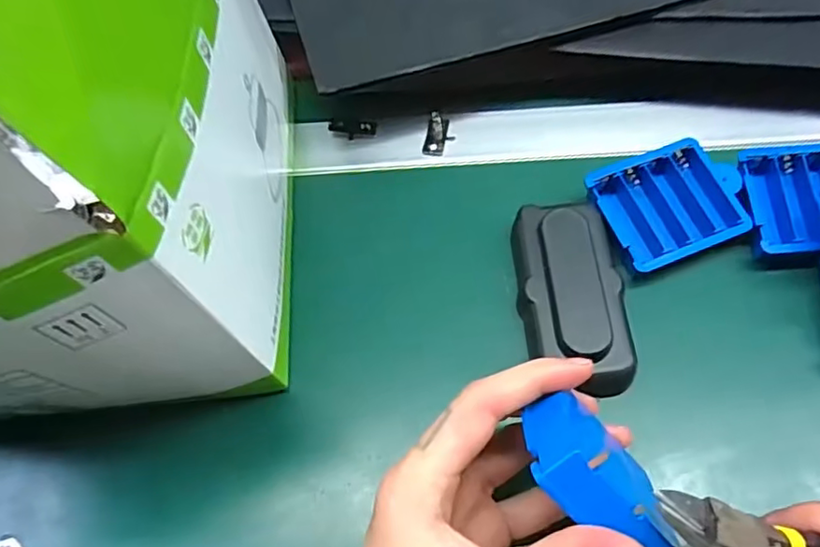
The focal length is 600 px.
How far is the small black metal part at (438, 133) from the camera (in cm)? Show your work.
Opposite edges: (438, 111), (438, 156)
Physical size ~ 2.7 cm
Size in pixels = 156 - 111 = 45 px
Distance = focal length * physical size / size in pixels = 600 * 2.7 / 45 = 36.0 cm
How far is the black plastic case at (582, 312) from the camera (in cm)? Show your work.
Opposite edges: (563, 204), (599, 398)
Physical size ~ 10.0 cm
Size in pixels = sqrt((599 - 563)**2 + (398 - 204)**2) = 197 px
Distance = focal length * physical size / size in pixels = 600 * 10.0 / 197 = 30.5 cm
